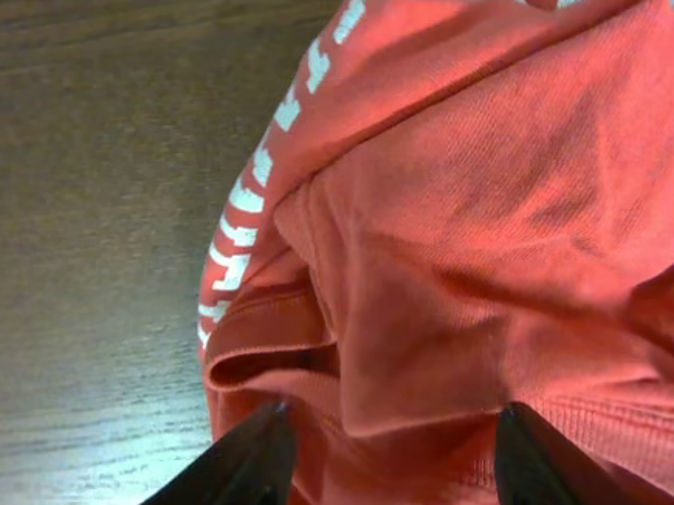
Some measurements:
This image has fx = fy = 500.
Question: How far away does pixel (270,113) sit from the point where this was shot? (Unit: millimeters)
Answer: Roughly 177 mm.

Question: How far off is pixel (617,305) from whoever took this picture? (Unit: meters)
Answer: Roughly 0.112 m.

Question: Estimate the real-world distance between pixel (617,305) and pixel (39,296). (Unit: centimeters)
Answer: Roughly 21.2 cm.

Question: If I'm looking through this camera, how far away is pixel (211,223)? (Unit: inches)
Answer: Roughly 7.5 in.

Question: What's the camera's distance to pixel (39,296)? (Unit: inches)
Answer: Roughly 8.5 in.

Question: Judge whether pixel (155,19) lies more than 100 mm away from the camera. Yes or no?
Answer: Yes.

